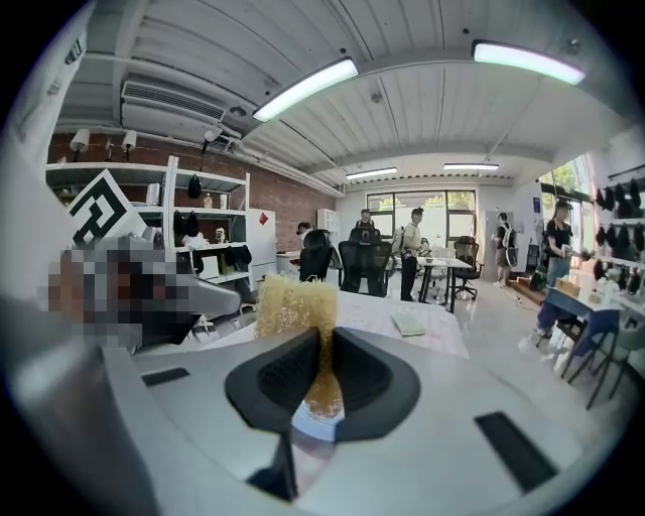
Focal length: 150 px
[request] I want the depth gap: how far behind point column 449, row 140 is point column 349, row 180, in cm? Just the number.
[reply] 238
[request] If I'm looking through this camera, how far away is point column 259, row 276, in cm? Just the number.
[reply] 212
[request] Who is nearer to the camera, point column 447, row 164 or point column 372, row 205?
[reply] point column 447, row 164
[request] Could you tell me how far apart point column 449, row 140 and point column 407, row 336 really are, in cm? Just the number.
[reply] 326
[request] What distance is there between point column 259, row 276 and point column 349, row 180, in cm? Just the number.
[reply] 365
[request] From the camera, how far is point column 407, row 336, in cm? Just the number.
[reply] 40
